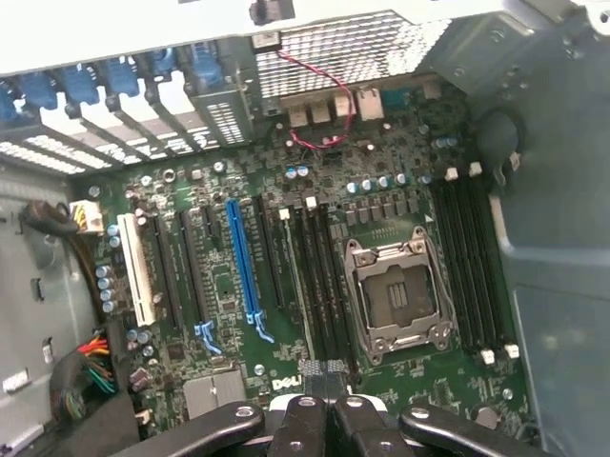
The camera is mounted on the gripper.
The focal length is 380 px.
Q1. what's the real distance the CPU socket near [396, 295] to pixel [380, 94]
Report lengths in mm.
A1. 160

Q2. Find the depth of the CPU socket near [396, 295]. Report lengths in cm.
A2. 30

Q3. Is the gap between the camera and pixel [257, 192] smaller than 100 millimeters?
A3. nope

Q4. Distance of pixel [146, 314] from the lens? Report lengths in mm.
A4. 283

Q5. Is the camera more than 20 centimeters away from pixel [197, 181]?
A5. yep

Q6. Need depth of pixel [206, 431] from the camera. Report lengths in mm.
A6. 89

